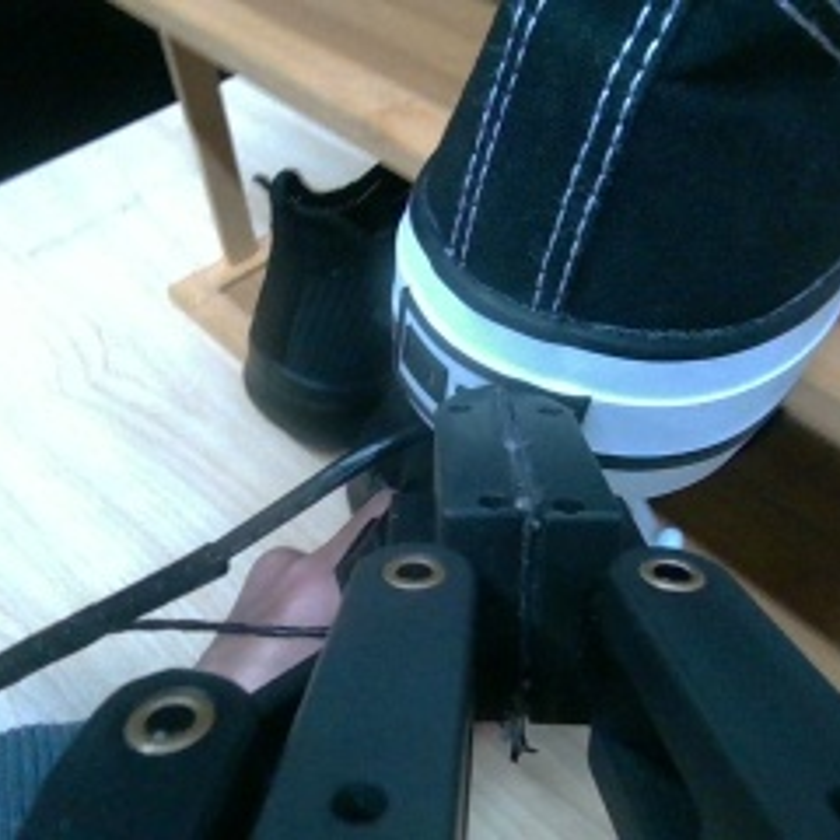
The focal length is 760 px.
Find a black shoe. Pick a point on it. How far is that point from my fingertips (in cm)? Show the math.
Where the fingertips would meet: at (482, 463), depth ≈ 11.2 cm
Black shoe: at (316, 372), depth ≈ 32.5 cm
Forward = object depth − fingertip depth = 32.5 − 11.2 = 21.3 cm
Right of the fingertips ≈ -5.4 cm
Down from the fingertips ≈ -2.6 cm
Straight-line distance = √(forward² + right² + down²) = √(21.3² + (-5.4)² + (-2.6)²) = 22.1 cm
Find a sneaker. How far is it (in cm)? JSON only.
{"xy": [687, 159], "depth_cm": 11.7}
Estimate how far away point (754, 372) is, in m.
0.136
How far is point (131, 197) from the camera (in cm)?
49.3
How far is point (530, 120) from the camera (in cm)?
12.6
